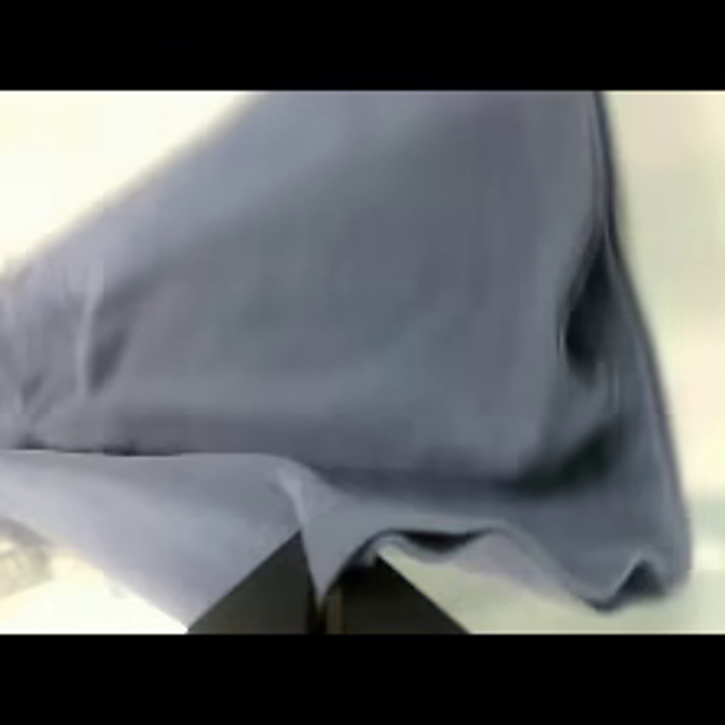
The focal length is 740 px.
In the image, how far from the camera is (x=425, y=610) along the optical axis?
0.140 metres

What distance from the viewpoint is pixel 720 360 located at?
20.7 cm
